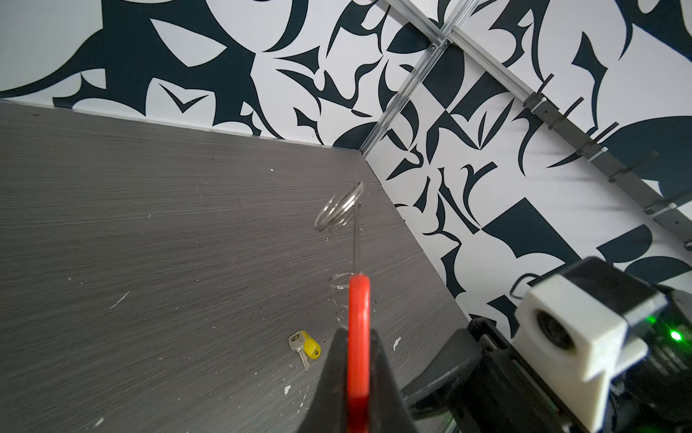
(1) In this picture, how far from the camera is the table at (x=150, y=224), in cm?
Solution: 37.0 centimeters.
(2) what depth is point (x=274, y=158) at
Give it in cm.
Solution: 62.9 centimeters.
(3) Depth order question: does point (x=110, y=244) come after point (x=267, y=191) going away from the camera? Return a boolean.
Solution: False
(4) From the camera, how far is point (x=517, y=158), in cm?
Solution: 62.6 centimeters.
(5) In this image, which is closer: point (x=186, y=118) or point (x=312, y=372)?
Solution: Point (x=312, y=372).
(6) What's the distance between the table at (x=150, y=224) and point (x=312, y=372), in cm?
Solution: 32.8 centimeters.
